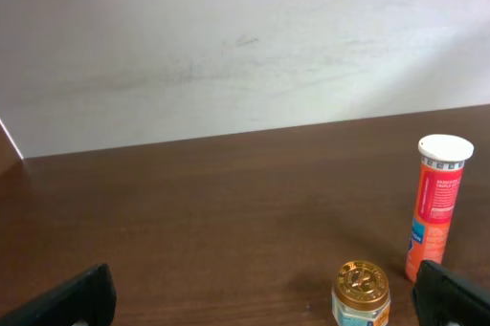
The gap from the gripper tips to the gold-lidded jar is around 148 millimetres.
